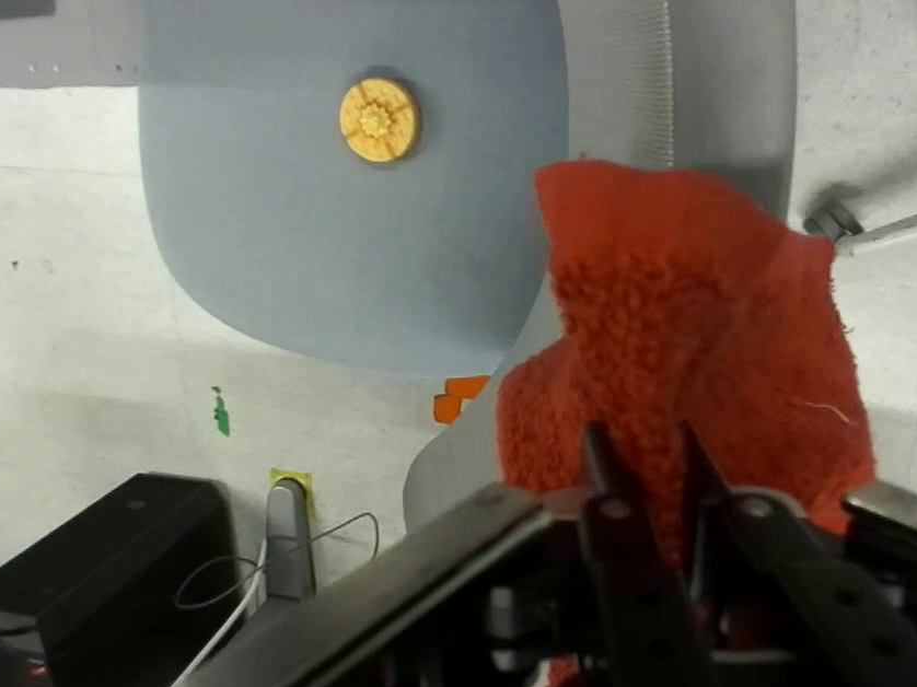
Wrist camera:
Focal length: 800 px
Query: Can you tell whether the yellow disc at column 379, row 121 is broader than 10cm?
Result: no
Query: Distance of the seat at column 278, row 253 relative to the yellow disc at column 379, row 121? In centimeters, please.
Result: 17.3
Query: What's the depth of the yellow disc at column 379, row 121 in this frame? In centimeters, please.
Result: 71.2
